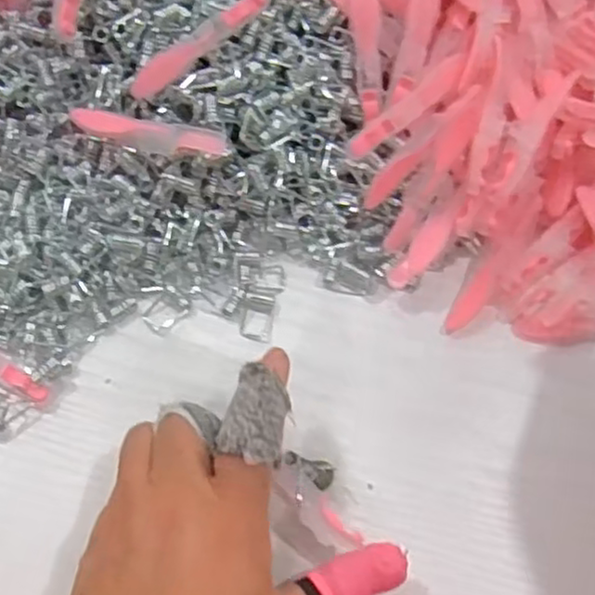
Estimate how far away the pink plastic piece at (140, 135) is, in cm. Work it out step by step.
Edges: (72, 122), (230, 150)
Real size ≈ 7.7 cm
Size in pixels = √((230 - 72)² + (150 - 122)²) = 160 px
Focal length ≈ 720 px
Distance from the camera = focal length · real size / size in pixels = 720 · 7.7 / 160 = 34.6 cm
